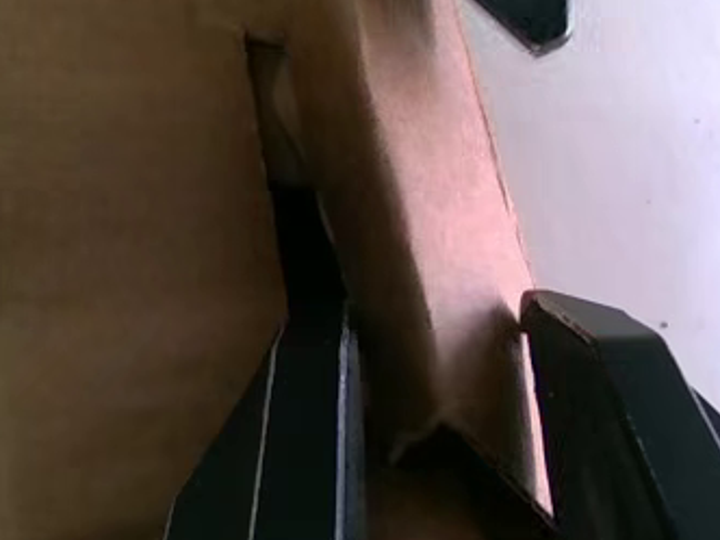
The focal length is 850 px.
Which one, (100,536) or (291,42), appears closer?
(100,536)

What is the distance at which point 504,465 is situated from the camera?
0.09 m

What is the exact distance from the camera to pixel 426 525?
0.304 ft

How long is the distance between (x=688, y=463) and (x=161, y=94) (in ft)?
0.23

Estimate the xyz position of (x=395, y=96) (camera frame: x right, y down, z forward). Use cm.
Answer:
(0.4, -2.1, 10.3)

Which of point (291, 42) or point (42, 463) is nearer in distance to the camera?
point (42, 463)

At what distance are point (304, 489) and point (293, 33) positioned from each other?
2.57 inches

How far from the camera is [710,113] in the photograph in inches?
9.62

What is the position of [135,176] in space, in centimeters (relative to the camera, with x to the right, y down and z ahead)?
(-2.5, -1.0, 9.5)

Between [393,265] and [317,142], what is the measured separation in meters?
0.02

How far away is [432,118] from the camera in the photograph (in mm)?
106

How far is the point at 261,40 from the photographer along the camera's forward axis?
10.9 centimetres

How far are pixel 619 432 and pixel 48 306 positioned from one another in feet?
0.18

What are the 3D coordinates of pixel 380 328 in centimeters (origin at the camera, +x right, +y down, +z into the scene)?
(0.2, 0.7, 9.7)

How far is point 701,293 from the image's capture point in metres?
0.22

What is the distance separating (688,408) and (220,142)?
0.196 ft

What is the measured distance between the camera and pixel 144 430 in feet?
0.28

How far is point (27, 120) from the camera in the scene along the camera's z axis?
9.2 centimetres

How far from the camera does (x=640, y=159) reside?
0.23m
